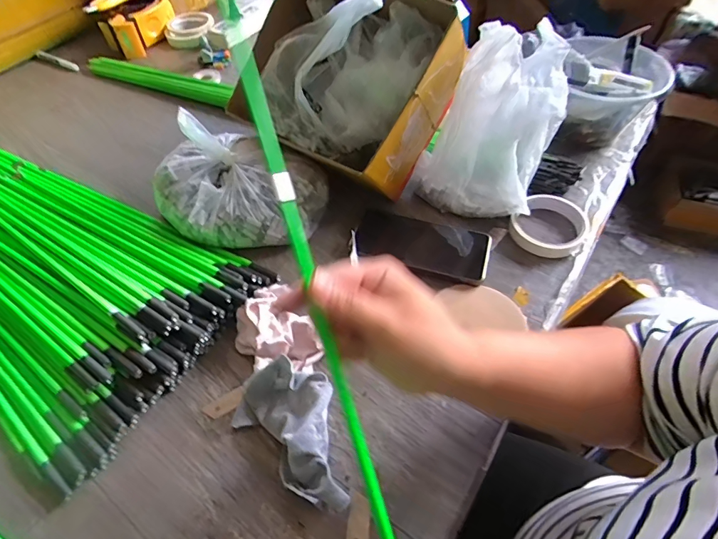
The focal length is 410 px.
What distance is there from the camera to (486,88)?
1.506ft

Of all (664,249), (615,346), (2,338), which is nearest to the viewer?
(615,346)

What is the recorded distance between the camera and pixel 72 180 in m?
0.588

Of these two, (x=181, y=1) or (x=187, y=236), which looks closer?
(x=187, y=236)

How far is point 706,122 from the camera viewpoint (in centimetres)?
118.7

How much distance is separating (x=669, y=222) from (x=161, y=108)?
1468 mm

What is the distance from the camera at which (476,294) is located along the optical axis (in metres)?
0.457

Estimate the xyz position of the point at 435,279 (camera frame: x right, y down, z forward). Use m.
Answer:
(0.087, 0.012, 0.466)

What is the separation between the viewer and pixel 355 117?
0.485 metres

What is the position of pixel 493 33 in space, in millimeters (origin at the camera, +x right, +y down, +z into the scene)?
(146, -256, 445)

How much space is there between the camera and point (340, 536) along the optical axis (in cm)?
32.7

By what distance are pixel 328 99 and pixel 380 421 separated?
37.5 cm

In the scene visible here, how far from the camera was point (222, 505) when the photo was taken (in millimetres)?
344

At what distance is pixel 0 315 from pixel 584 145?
2.441 ft

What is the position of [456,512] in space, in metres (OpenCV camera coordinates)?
(0.079, 0.197, 0.331)

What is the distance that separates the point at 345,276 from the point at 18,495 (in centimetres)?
36.1

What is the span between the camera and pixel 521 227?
1.619ft

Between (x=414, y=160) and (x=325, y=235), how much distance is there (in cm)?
14.7

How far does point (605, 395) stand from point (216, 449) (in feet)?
1.060

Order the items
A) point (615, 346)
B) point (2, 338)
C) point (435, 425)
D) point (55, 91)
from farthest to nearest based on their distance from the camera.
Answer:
point (55, 91)
point (2, 338)
point (435, 425)
point (615, 346)

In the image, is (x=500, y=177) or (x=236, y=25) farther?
(x=236, y=25)

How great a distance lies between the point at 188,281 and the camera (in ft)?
1.456

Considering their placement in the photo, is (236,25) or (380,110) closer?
(380,110)
